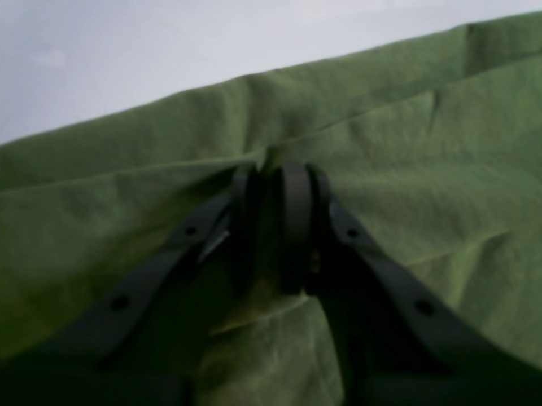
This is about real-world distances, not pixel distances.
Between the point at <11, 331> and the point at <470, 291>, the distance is 19 centimetres.
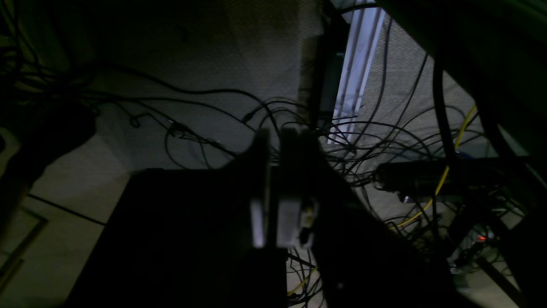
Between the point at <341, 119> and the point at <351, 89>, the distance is 8 centimetres.
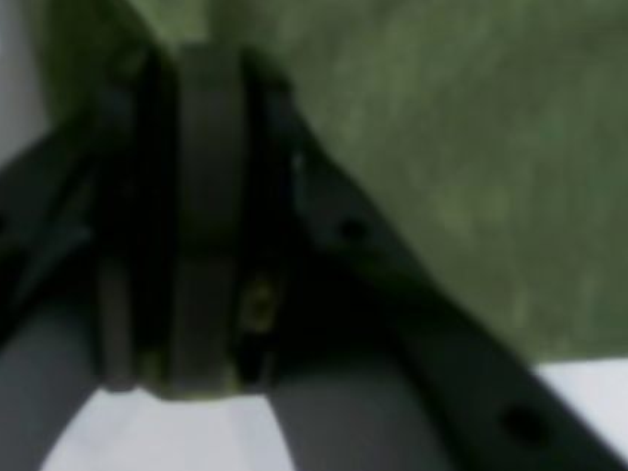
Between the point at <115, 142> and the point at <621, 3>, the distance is 12 centimetres.
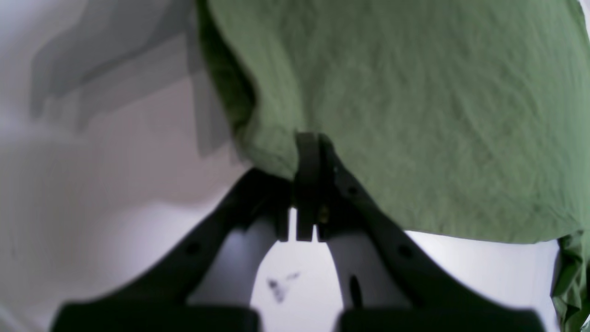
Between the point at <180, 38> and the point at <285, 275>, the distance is 12 centimetres.
